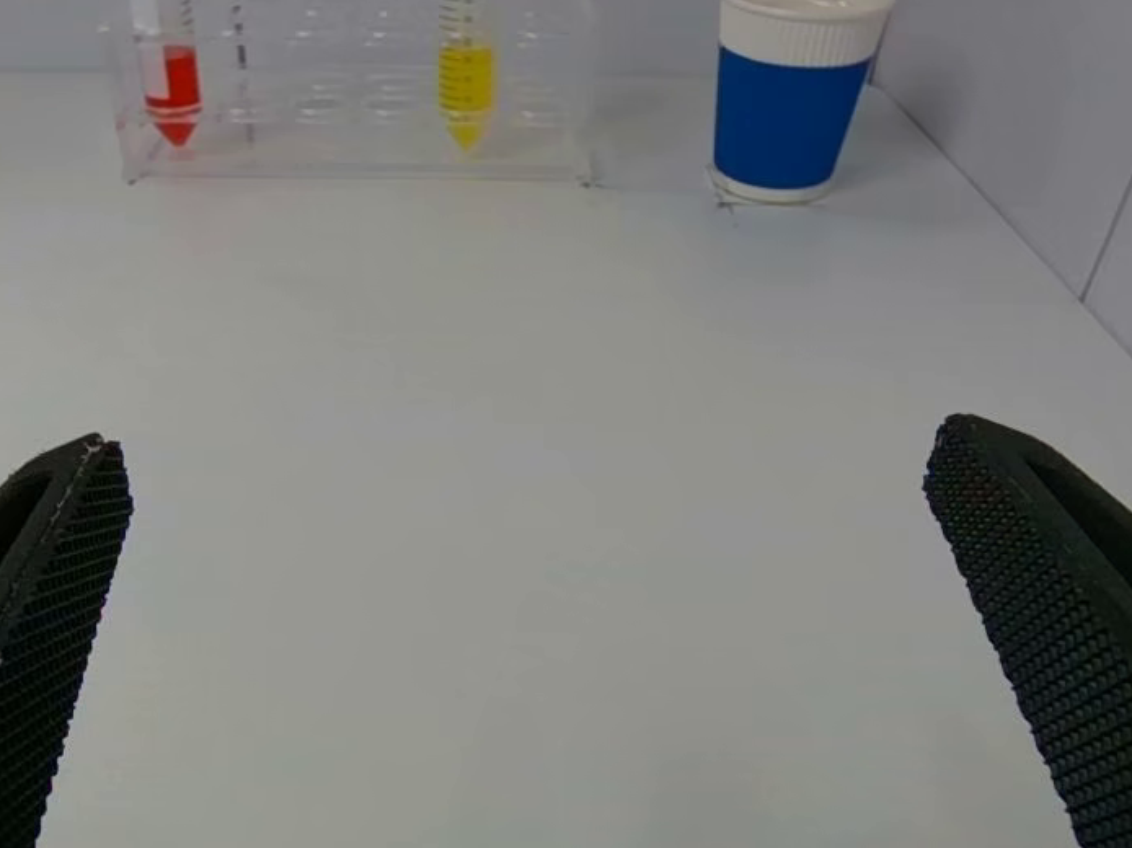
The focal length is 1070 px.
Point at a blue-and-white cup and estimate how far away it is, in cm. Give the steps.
Position in the image: (804, 18)
Edge pixels: (718, 84), (859, 89)
Span in pixels = sqrt((859 - 718)**2 + (89 - 84)**2) = 141 px
Real span ~ 6.3 cm
Distance from the camera = focal length * real span / span in pixels = 1070 * 6.3 / 141 = 47.8 cm
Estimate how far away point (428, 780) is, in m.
0.256
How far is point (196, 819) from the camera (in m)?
0.247
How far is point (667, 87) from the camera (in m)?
0.657
